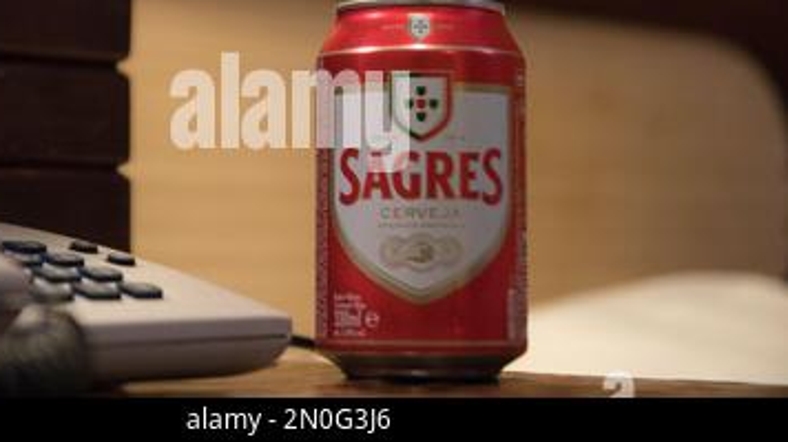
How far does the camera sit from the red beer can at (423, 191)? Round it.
67 cm.

